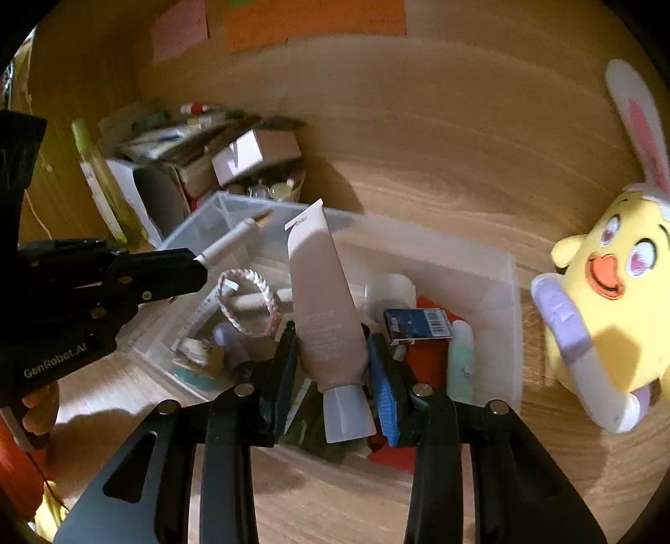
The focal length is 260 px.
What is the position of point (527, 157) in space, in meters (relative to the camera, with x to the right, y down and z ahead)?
(0.173, -0.106, 0.160)

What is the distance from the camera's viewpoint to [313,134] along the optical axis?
25.1 centimetres

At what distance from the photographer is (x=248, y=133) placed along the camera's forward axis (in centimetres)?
20.9

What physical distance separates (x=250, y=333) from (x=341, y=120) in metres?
0.22

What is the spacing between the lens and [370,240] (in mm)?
189

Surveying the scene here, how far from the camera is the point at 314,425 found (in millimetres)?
112

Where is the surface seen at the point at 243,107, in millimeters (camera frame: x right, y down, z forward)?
(-107, -210, 255)

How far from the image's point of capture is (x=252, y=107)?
0.25 meters

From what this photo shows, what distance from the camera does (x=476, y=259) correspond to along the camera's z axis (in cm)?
16.1

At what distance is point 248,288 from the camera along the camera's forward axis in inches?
8.95

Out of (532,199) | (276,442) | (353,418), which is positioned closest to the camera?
(276,442)

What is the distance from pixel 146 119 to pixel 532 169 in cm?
52.9

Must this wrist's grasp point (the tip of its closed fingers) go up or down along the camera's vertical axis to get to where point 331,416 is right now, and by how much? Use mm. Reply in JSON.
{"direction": "down", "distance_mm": 22}

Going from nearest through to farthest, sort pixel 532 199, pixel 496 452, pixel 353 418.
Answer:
pixel 496 452, pixel 353 418, pixel 532 199

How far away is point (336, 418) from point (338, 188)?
0.25 metres

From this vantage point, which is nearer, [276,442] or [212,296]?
[276,442]

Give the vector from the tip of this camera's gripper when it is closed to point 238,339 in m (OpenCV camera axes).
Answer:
(-0.071, 0.010, 0.053)

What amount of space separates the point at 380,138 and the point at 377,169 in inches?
1.41

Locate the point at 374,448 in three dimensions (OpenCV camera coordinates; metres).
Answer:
(0.023, 0.090, 0.114)

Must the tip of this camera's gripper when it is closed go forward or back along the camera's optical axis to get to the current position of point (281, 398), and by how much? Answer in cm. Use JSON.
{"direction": "back", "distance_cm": 5.0}

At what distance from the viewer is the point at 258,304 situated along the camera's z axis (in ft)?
0.67

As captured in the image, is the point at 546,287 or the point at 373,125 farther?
the point at 373,125

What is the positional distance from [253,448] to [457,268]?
0.20m

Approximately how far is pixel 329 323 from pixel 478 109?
0.684 feet

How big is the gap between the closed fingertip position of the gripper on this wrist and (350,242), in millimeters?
95

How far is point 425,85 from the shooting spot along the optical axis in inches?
6.48

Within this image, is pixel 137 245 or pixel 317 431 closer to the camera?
pixel 317 431
